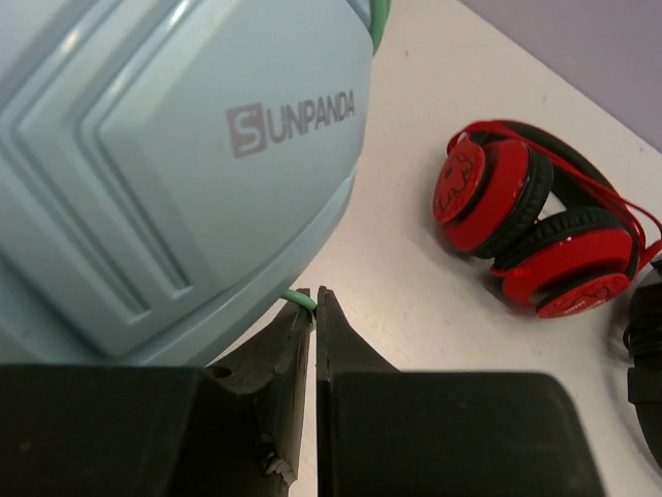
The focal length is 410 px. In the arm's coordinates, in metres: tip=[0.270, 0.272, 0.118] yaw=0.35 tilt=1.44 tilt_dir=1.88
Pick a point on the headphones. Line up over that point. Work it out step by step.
Headphones: at (566, 263)
Where the gripper would land: (270, 373)
Offset right in the image ~ 0.169 m
Offset up in the image ~ 0.063 m
Image right, in the arm's axes = (cos(yaw), sin(yaw)) = (cos(0.35), sin(0.35)) = (0.939, 0.343)
Image up, in the arm's axes = (-sin(yaw), cos(yaw)) = (-0.343, 0.939)
Move = offset right * image right + offset up * image up = 0.169 * (0.939, 0.343) + 0.063 * (-0.343, 0.939) = (0.137, 0.117) m
New position = tip + move = (0.270, 0.272) + (0.137, 0.117) = (0.407, 0.389) m
Length of the move = sqrt(0.137**2 + 0.117**2) = 0.180 m
Already lined up (within 0.02 m)? 0.180 >= 0.02, so no
